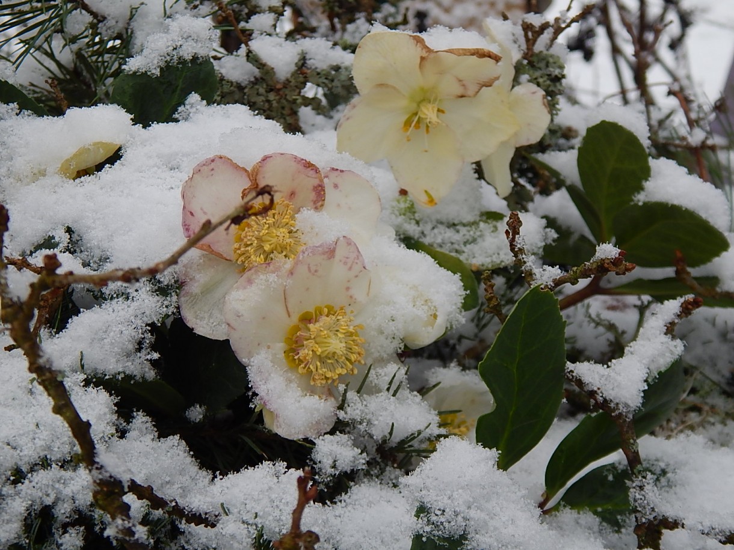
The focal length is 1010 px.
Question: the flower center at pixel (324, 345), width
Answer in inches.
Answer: Looks like 0.9 inches.

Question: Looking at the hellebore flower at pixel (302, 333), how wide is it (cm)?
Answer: roughly 6.1 centimetres

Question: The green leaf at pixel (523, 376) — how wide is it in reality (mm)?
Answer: About 27 millimetres, judging by the image.

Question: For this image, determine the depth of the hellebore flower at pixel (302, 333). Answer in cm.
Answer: 32.0 centimetres or so.

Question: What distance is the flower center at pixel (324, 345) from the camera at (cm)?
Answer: The depth is 31.7 centimetres.

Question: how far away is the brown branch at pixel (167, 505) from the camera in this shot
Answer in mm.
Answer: About 293 millimetres from the camera.

